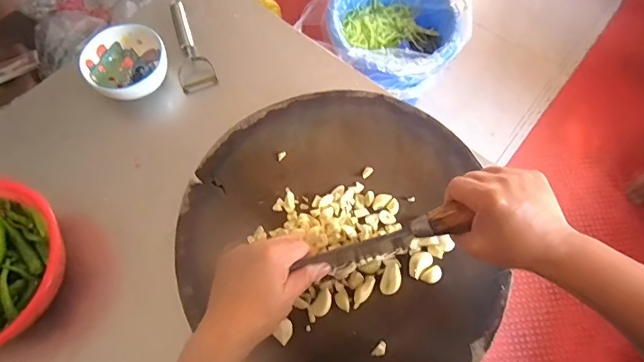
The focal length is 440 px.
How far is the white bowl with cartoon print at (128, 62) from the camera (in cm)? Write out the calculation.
Edges: (78, 62), (168, 62)
Real size ≈ 12.9 cm
Apparent size = 168 - 78 = 90 px
Depth = focal length · real size / apparent size = 440 · 12.9 / 90 = 63.1 cm
